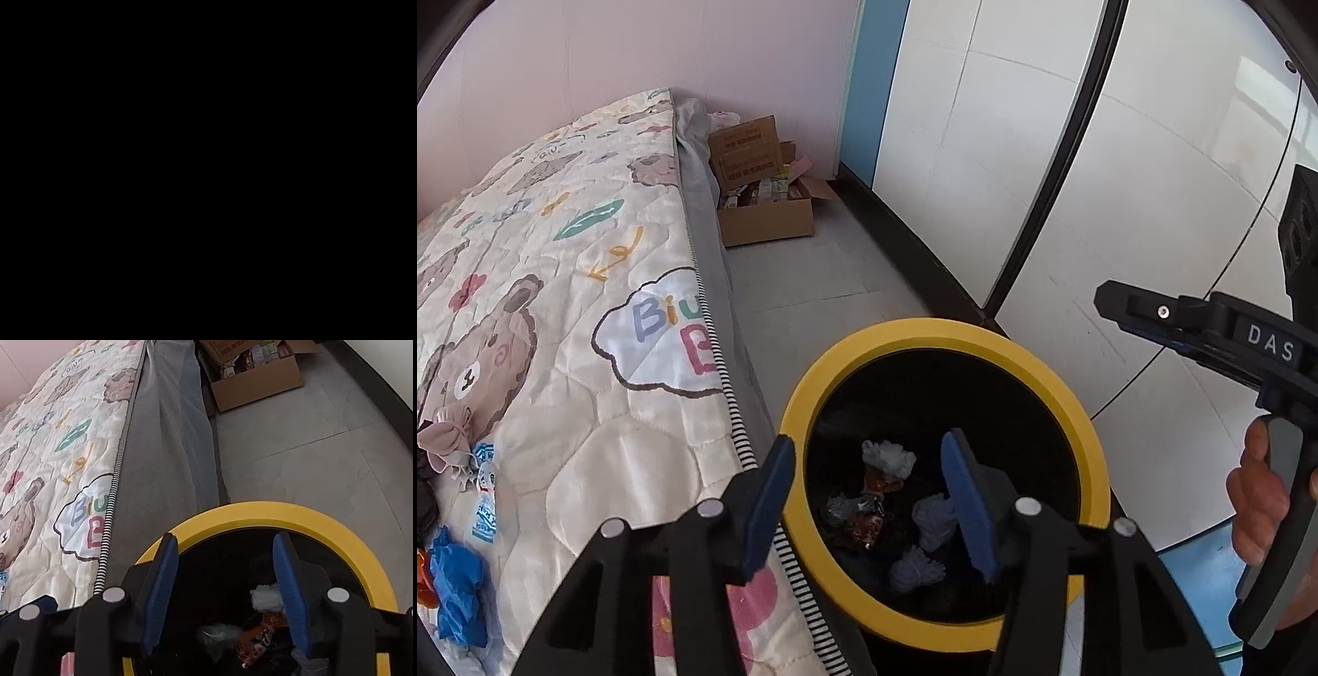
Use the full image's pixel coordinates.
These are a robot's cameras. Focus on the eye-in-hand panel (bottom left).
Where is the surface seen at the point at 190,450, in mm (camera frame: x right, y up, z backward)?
(-39, 133, -669)

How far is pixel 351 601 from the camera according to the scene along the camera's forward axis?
7.6cm

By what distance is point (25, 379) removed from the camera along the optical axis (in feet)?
5.041

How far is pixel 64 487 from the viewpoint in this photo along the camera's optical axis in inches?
17.25

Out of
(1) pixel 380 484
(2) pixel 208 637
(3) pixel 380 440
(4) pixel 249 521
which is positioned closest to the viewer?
(4) pixel 249 521

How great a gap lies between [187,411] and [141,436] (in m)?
0.279

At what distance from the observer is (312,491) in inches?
35.62

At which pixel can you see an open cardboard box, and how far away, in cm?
[249, 367], 129.0 cm

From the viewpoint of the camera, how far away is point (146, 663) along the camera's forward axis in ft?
0.925

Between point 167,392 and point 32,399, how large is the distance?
0.923 metres

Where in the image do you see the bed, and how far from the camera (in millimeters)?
(37,452), 627 millimeters

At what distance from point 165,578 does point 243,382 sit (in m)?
1.308

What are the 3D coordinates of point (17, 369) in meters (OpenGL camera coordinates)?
(-1.297, 0.858, -1.469)

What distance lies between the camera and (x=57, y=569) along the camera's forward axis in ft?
1.094

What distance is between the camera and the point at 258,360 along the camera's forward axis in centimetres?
130.2

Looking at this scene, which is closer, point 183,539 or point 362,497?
point 183,539

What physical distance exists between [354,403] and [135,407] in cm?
93.3

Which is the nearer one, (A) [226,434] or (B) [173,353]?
(B) [173,353]

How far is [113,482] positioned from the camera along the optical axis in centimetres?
40.0
